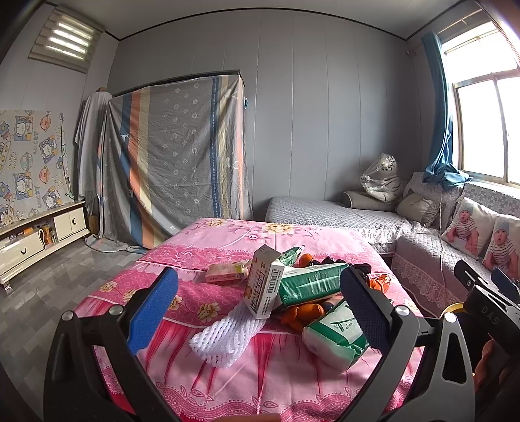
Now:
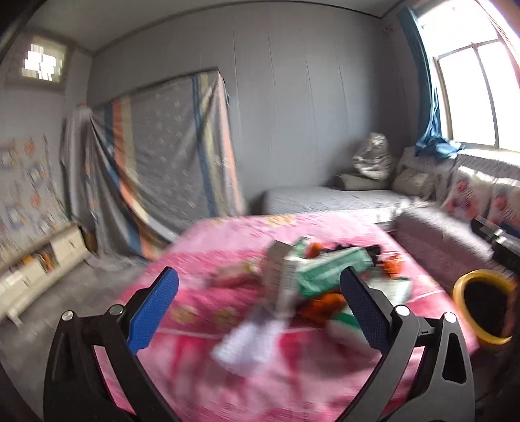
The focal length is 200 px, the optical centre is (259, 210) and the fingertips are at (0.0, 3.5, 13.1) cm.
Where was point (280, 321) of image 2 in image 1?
[259, 321]
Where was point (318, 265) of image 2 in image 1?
[303, 274]
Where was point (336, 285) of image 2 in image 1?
[318, 296]
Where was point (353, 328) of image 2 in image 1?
[327, 339]
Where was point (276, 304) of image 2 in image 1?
[257, 306]
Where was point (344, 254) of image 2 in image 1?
[332, 268]
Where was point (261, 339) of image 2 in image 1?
[238, 336]
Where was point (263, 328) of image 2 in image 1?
[242, 326]
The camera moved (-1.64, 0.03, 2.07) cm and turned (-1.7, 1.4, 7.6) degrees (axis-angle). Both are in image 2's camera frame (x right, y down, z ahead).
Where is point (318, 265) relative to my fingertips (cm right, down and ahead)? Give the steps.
Same point in image 1: (303, 274)
Lens distortion: small
Without the rotation = (303, 274) rotated by (1.7, -1.4, -7.6) degrees = (305, 261)
Disparity in x = 305 - 318 = -13 px
Pixels from centre = 305 - 259 = 46 px
Depth = (focal length * move right - pixels from centre * move ahead) / disparity = (200 * (-1.64) - 46 * 2.07) / (-13) = (-328 - 95.22) / (-13) = -423.22 / (-13) = 32.6 cm
Right of the camera: about 10.0 cm
Down from the camera: about 9.3 cm
Offset = (right, down, depth) - fingertips = (10.0, 9.3, 32.6) - (0.0, 3.5, 13.1) = (10.0, 5.8, 19.5) cm
Would closing now pinch that exact spot? no
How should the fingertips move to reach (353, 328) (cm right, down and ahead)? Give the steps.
Same point in image 1: (327, 339)
Lens distortion: too large to triangulate
Estimated depth: about 20.5 cm
Right of the camera: about 12.1 cm
Down from the camera: about 15.3 cm
Offset = (right, down, depth) - fingertips = (12.1, 15.3, 20.5) - (0.0, 3.5, 13.1) = (12.1, 11.8, 7.4) cm
Would closing now pinch that exact spot? no
